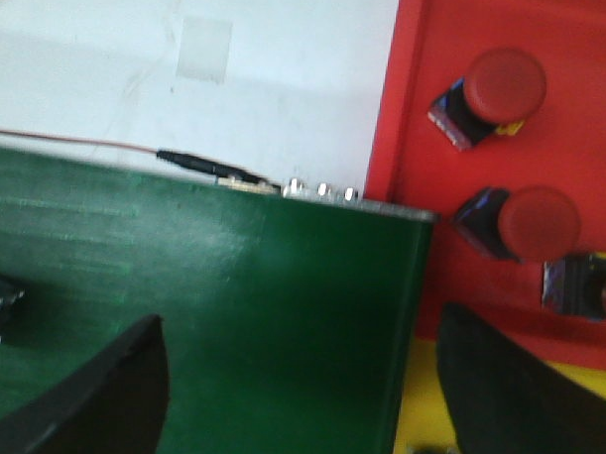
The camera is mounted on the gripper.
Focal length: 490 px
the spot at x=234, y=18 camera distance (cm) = 30.7
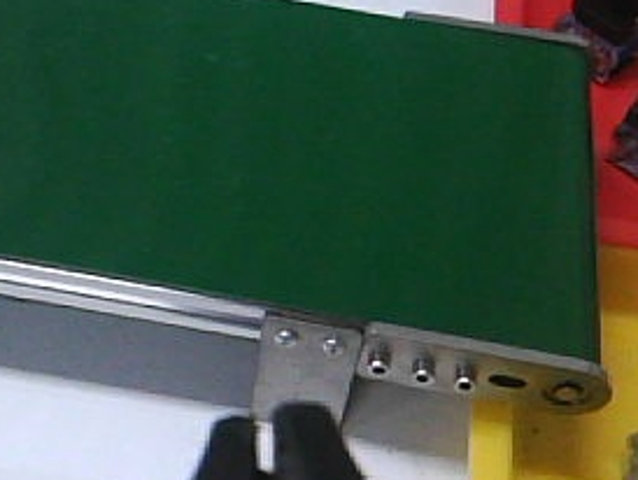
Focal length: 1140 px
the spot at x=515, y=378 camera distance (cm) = 38.2
